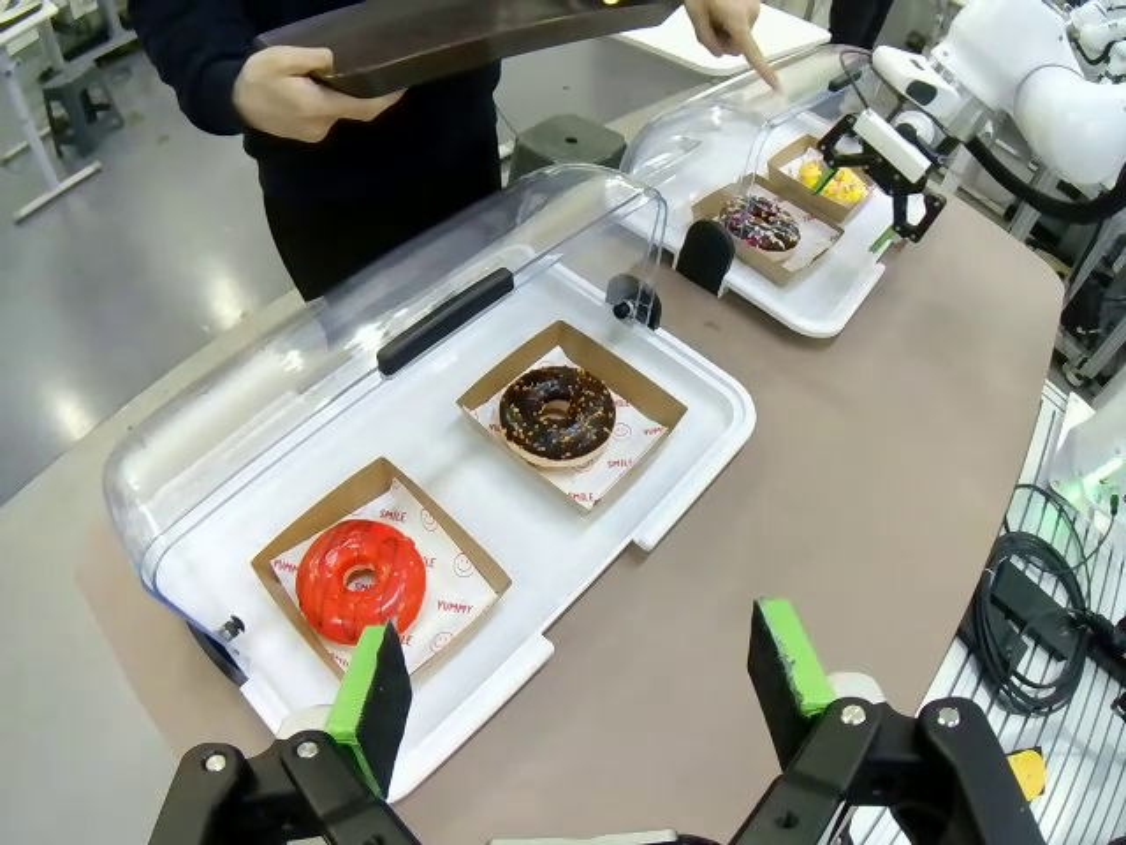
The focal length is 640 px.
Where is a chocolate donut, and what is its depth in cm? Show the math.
Position in the image: (556, 409)
Opposite edges: (500, 417), (614, 417)
Apparent span = 614 - 500 = 114 px
Actual span ≈ 9.0 cm
Depth = focal length * actual span / apparent span = 640 * 9.0 / 114 = 50.5 cm
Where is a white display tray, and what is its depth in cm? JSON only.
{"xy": [553, 546], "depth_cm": 47.0}
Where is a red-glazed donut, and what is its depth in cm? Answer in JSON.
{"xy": [354, 546], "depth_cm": 42.1}
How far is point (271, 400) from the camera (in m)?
0.33
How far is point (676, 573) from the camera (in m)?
0.47
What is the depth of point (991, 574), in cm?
62.5
